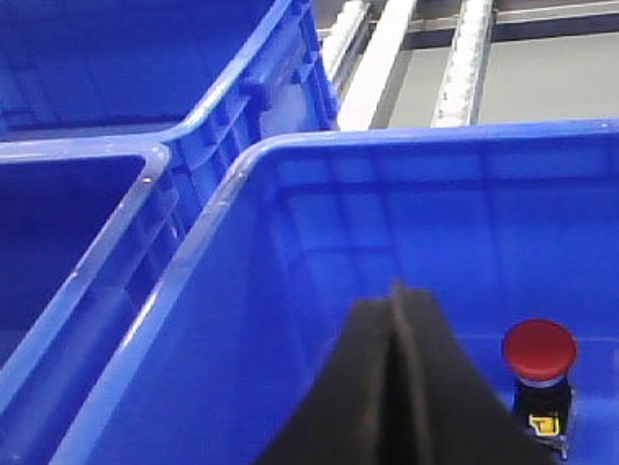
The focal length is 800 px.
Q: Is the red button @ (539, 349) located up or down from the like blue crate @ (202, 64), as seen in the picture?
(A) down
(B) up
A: (A) down
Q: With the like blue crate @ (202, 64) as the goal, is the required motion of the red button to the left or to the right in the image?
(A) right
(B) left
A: (B) left
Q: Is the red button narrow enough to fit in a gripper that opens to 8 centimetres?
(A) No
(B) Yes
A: (B) Yes
